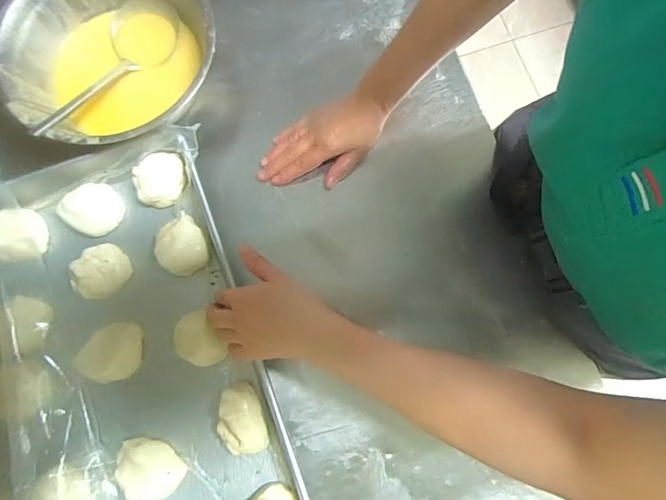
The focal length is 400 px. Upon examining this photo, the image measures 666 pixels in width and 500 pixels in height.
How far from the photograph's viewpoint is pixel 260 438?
1.418 feet

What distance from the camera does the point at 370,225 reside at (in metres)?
0.50

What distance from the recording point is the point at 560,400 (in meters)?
0.26

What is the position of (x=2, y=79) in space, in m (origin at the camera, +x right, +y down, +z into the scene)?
(-0.376, -0.193, 0.459)

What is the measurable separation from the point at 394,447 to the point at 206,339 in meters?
0.24

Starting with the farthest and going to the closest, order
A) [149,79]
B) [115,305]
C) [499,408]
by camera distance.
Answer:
[149,79]
[115,305]
[499,408]

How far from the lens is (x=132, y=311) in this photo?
47.5 centimetres

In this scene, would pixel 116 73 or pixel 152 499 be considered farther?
pixel 116 73

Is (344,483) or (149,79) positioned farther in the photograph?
(149,79)

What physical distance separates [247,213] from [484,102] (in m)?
1.25

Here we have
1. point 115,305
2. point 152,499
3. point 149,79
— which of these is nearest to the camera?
point 152,499

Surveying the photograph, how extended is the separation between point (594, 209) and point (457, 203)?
0.28 meters

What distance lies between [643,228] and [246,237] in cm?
39.2

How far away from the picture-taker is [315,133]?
0.48 metres

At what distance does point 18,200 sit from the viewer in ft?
1.58

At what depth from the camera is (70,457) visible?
1.393ft

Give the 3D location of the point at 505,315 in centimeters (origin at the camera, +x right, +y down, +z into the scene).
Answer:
(20.5, 7.9, 48.3)

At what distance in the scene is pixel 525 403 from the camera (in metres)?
0.26

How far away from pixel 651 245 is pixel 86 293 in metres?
0.51

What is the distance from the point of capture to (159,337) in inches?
18.66

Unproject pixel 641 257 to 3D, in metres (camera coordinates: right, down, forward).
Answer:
(0.149, 0.004, 0.196)

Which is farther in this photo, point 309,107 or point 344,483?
point 309,107

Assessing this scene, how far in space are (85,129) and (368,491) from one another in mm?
544
